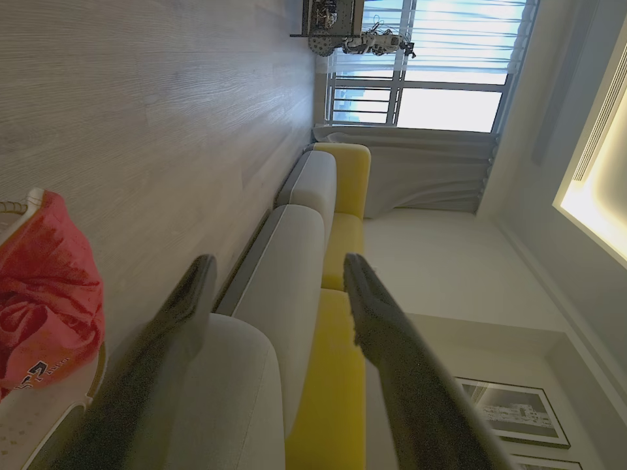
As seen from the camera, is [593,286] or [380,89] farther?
[380,89]

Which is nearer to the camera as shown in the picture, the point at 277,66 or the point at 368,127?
the point at 277,66

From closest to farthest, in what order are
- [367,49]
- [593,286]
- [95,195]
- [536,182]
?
[95,195] < [593,286] < [367,49] < [536,182]

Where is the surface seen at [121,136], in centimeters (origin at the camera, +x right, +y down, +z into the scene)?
(-39.4, -20.2, 61.5)

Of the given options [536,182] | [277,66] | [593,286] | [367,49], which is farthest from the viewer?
[536,182]

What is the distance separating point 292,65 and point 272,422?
2.203 meters

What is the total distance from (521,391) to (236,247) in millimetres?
2269

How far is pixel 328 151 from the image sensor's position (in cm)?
300.2

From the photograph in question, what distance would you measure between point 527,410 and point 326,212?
6.144ft

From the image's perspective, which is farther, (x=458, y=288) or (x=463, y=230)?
(x=463, y=230)

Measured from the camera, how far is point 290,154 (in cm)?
247.2

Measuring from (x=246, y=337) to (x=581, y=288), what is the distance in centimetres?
307.4

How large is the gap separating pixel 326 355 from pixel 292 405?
0.546 meters

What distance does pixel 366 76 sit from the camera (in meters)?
3.559

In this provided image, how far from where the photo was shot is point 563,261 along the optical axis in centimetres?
294.4

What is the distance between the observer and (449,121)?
3.698 m

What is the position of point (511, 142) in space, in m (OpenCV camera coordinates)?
(2.096, -0.988, 3.489)

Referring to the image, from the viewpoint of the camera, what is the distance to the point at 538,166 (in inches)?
132.44

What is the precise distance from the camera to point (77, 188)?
1.698ft

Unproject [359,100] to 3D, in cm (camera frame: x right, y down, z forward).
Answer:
(52.7, -156.4, 369.7)

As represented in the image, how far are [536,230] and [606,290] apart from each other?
0.972 meters

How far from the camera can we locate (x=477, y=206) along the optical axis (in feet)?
12.718

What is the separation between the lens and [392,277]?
2.849 metres
